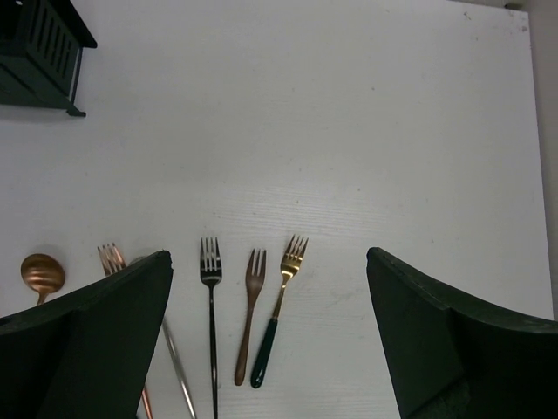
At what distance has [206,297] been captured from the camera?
425 mm

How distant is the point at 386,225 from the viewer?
0.467m

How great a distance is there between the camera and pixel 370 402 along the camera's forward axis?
427mm

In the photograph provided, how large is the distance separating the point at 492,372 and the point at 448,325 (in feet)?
0.050

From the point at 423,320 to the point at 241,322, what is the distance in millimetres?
362

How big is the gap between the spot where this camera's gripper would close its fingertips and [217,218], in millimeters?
303

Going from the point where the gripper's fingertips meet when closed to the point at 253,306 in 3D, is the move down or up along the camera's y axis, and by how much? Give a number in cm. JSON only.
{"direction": "down", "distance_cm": 9.7}

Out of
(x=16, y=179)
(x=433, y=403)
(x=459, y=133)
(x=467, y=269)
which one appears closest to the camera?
(x=433, y=403)

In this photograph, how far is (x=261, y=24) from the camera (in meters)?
0.497

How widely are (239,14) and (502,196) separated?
0.465 m

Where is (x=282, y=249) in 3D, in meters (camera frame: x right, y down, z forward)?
(0.003, 0.048, 0.445)

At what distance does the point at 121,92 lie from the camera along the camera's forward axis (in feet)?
1.495

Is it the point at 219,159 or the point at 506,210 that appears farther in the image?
the point at 506,210

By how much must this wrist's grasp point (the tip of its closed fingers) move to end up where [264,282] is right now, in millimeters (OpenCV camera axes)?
(-15, 69, 287)

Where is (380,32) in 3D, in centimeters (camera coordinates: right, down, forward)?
(15.1, -27.2, 51.9)

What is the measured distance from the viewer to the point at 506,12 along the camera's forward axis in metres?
0.554

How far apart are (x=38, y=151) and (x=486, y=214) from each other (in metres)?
0.607

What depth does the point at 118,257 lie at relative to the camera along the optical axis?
0.416 meters

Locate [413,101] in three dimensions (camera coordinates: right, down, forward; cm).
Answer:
(19.6, -16.2, 50.5)

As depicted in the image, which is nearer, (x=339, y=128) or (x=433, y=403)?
(x=433, y=403)

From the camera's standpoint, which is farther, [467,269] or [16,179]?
[467,269]

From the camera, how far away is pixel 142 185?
438 mm

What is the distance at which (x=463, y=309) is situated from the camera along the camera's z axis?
8.0cm

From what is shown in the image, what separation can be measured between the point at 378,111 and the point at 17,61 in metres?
0.428

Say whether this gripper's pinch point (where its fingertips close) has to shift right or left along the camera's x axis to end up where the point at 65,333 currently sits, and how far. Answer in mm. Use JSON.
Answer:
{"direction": "left", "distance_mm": 43}

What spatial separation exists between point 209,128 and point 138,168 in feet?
0.347

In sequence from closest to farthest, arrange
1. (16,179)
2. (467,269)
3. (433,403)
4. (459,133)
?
(433,403)
(16,179)
(467,269)
(459,133)
